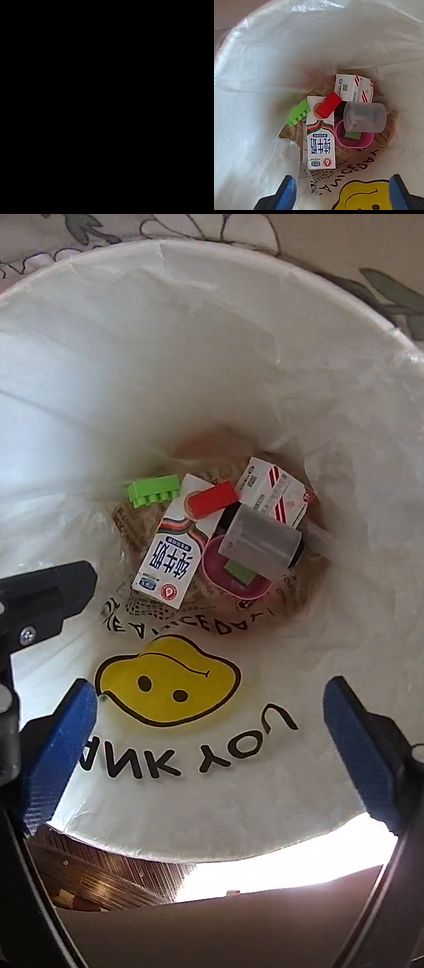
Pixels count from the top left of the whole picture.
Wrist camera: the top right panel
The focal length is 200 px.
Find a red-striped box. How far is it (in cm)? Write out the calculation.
Pixel: (355, 87)
Edge pixels: (334, 86), (373, 90)
Size in pixels = √((373 - 334)² + (90 - 86)²) = 39 px
Actual size ≈ 6.4 cm
Depth = focal length · actual size / size in pixels = 200 · 6.4 / 39 = 32.8 cm
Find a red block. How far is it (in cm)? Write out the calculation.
Pixel: (329, 104)
Edge pixels: (318, 117), (337, 95)
Size in pixels = √((337 - 318)² + (117 - 95)²) = 29 px
Actual size ≈ 4.7 cm
Depth = focal length · actual size / size in pixels = 200 · 4.7 / 29 = 32.4 cm
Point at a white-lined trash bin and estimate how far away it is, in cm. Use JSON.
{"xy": [238, 116], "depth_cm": 11.2}
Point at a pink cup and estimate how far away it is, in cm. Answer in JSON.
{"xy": [358, 138], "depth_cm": 34.6}
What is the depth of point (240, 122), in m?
0.118
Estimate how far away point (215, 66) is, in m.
0.073
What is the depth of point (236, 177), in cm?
11.6
